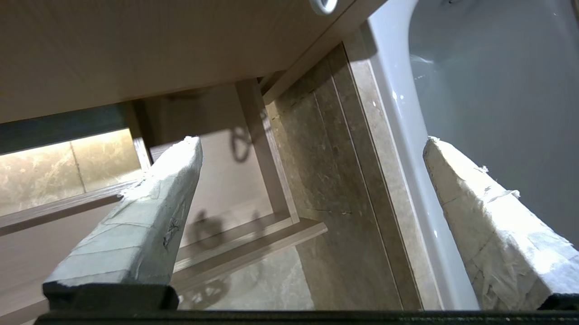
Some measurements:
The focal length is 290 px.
**Question:** How far does the camera sit from the spot at pixel (35, 304)? A rough figure will do.
**Answer:** approximately 496 mm

**Question:** Say how far the spot at pixel (170, 128) is from the spot at pixel (35, 304). A rough figure will do.
**Answer:** approximately 390 mm

**Question:** The spot at pixel (170, 128) is how far from the camera? A rough figure will do.
**Answer:** approximately 637 mm

